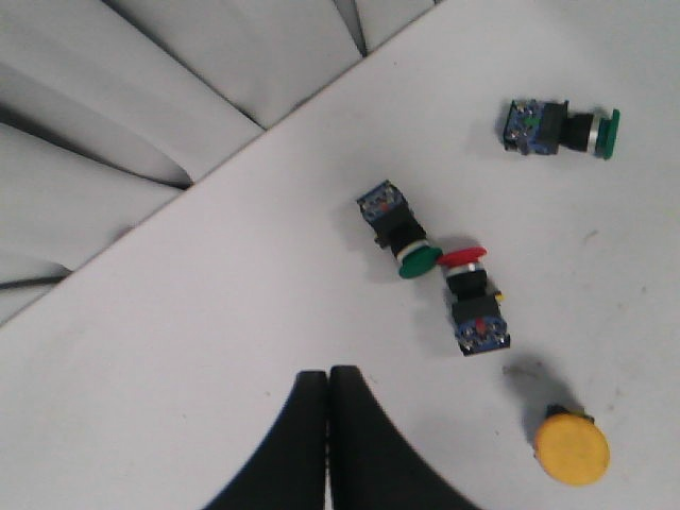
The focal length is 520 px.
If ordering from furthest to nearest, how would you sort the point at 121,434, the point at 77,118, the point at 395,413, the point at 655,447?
the point at 121,434 > the point at 395,413 > the point at 77,118 > the point at 655,447

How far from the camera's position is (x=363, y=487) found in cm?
7.0

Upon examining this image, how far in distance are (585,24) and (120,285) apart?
488mm

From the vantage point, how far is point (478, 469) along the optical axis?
0.38 meters

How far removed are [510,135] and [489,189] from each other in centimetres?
4.7

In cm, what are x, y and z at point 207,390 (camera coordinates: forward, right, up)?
(46.9, -11.9, -14.2)

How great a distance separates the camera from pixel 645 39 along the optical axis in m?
0.41

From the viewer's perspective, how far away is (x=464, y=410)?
1.288ft

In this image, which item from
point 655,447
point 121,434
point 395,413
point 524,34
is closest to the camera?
point 655,447

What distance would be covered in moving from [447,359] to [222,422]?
204 millimetres

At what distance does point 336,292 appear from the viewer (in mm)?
448

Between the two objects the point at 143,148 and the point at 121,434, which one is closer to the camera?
the point at 143,148

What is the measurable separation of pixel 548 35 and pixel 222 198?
32.6 cm

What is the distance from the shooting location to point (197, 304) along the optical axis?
493 mm

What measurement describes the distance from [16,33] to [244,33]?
15.1 centimetres

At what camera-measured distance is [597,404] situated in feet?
1.20

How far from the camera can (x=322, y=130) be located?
1.609 feet

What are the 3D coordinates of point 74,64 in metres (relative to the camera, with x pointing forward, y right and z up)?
(0.318, -0.161, 0.101)

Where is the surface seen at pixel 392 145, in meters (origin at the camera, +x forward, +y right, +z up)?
(0.463, 0.046, 0.077)

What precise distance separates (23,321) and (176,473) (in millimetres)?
242

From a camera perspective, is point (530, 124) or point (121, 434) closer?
point (530, 124)

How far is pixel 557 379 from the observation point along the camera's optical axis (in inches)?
14.83

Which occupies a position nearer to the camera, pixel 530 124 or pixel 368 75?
pixel 530 124
